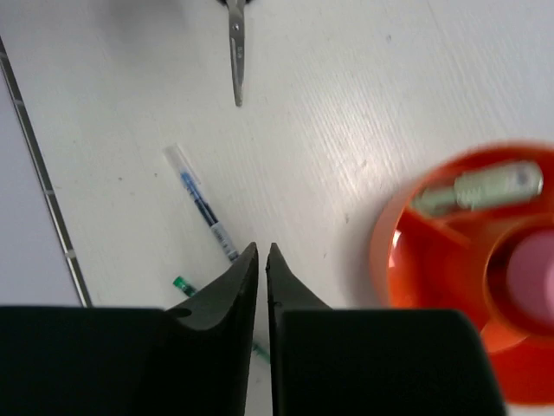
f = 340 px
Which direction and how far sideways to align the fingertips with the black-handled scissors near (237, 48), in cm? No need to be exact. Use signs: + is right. -3
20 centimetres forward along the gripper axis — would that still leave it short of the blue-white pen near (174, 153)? no
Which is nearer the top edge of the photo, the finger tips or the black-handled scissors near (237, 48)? the black-handled scissors near (237, 48)
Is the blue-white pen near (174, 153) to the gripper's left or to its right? left
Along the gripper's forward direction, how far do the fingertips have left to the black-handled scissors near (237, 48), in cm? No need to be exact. 23
